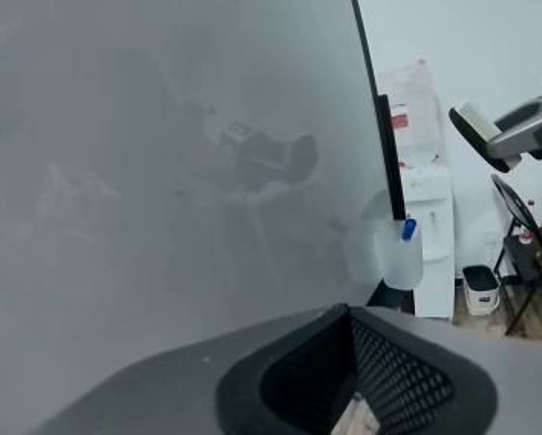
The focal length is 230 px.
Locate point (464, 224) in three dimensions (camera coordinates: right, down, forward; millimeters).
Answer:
(1065, 65, 1002)

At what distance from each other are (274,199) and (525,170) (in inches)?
51.44

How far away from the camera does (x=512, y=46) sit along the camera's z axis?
1.701ft

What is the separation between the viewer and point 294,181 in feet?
0.744

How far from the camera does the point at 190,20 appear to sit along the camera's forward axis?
5.54 inches

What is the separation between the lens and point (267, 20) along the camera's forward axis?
18.5 centimetres

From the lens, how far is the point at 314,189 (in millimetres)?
247

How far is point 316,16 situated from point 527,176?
4.149ft

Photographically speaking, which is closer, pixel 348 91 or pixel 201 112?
pixel 201 112

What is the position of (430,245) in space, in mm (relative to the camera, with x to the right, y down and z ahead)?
(746, 154, 927)

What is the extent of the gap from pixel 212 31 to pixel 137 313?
0.202 m

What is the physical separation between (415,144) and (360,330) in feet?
3.355

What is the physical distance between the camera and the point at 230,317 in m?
0.183

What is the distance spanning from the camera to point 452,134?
2.878ft

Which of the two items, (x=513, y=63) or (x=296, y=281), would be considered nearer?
(x=296, y=281)

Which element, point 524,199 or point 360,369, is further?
point 524,199

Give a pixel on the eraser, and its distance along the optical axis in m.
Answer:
(478, 130), 0.193 m

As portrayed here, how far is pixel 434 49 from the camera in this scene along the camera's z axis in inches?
30.08
